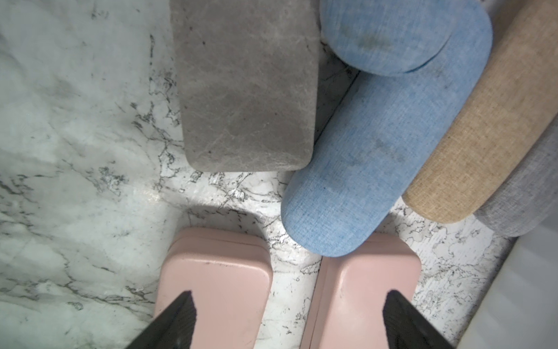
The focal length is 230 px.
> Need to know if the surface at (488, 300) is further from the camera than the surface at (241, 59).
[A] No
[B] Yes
B
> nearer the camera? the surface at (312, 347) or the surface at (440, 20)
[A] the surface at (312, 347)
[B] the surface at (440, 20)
B
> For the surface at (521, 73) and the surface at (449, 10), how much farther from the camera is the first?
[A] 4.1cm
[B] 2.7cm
A
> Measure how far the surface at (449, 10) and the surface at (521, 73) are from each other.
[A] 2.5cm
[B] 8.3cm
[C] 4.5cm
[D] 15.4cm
B
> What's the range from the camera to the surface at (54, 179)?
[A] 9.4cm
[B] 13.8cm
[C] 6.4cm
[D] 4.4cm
B
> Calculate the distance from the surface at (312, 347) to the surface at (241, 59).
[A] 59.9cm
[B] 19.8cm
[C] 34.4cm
B
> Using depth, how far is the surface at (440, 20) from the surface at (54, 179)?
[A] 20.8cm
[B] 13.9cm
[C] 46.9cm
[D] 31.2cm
A
